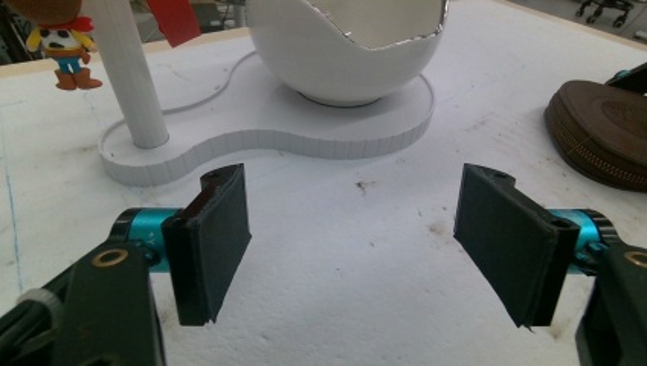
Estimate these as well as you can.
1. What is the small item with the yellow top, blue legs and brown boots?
It is a small toy cowboy figure.
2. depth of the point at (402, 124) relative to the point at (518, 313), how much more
0.160 m
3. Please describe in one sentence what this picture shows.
Two black gripper jaws are open above a marked white tabletop, with a white bowl on a curved white base behind them and a round brown object to the right.
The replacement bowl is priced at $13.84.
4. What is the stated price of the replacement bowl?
$13.84
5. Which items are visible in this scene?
A bowl, a white stand, a toy figure, a red strip, a round brown object and gripper jaws.
